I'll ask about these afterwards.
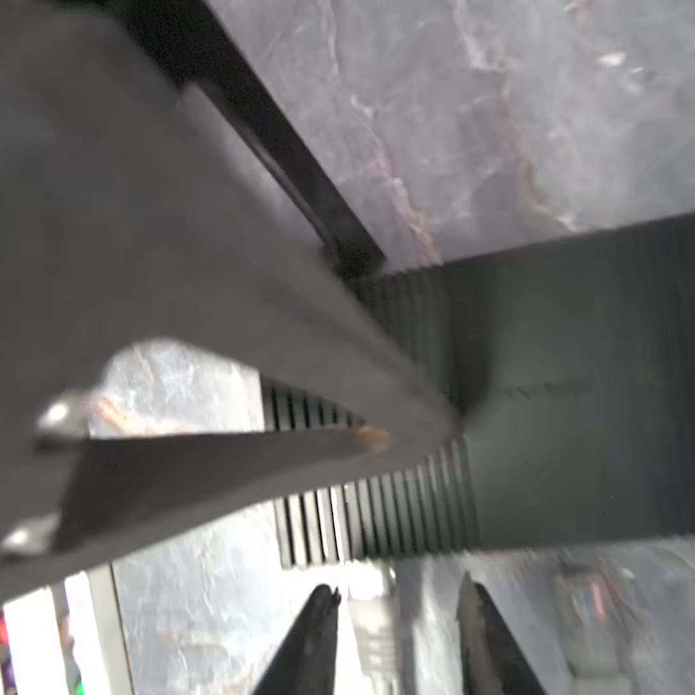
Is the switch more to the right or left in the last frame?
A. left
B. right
B
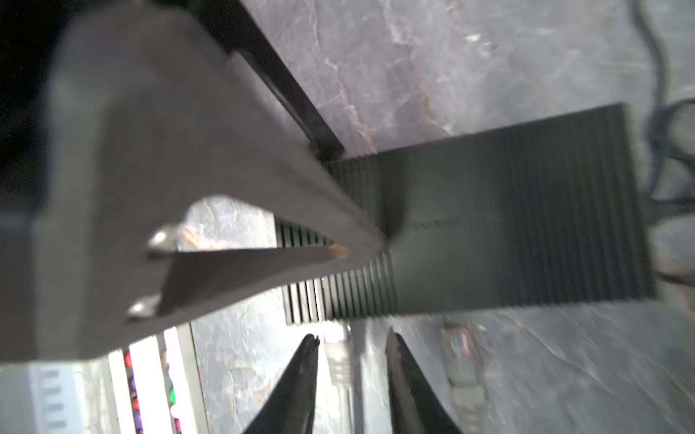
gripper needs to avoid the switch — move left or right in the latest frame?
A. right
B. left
B
